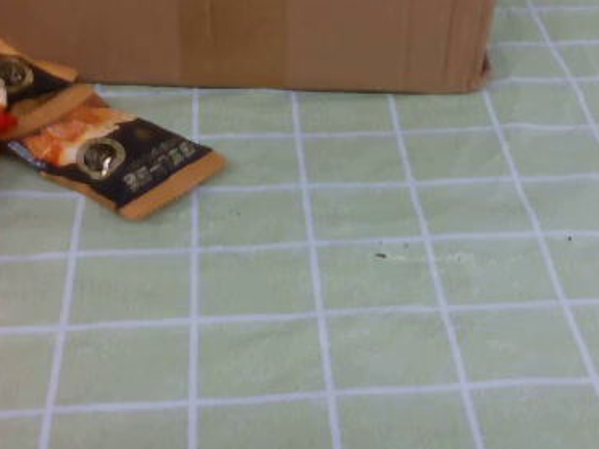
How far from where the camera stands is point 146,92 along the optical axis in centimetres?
49.4

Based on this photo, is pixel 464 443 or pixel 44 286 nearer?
pixel 464 443

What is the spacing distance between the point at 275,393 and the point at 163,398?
3.9 cm

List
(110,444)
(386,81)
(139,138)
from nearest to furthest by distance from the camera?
1. (110,444)
2. (139,138)
3. (386,81)

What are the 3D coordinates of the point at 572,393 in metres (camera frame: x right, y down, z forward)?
(0.098, 0.060, 0.346)

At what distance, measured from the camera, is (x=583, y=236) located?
0.41m

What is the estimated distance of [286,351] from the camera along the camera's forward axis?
360 mm

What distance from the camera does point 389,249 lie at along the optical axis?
15.94 inches

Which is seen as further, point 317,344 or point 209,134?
point 209,134

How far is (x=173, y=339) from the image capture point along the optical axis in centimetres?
36.5

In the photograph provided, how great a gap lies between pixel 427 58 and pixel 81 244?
0.627 ft

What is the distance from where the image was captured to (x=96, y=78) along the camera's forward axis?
49.5cm

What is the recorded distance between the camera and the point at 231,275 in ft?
1.29

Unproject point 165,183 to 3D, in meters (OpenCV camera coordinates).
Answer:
(-0.057, -0.017, 0.419)

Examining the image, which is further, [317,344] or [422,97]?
[422,97]

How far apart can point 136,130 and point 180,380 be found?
13.1 cm

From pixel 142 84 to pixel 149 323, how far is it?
0.17 metres

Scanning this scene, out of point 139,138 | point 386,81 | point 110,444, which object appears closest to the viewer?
point 110,444

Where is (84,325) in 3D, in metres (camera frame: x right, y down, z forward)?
(-0.080, 0.038, 0.371)

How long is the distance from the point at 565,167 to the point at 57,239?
230 mm

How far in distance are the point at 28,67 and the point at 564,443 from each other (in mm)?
300

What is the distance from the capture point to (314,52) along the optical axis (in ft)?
1.57

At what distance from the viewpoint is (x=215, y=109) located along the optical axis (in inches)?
19.08
